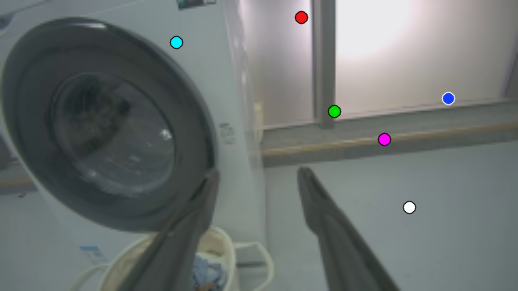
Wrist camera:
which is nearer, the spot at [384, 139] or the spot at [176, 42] The spot at [176, 42] is closer.
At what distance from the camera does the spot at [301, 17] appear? Estimated at 125.1 centimeters.
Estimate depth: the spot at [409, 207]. I'd say 77.6 centimeters.
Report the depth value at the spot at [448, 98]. It's about 138.9 centimeters away.
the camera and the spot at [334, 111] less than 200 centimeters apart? yes
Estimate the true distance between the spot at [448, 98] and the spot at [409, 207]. The distance is about 114.9 centimeters.
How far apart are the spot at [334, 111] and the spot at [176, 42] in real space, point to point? Roughly 116.7 centimeters in a straight line.
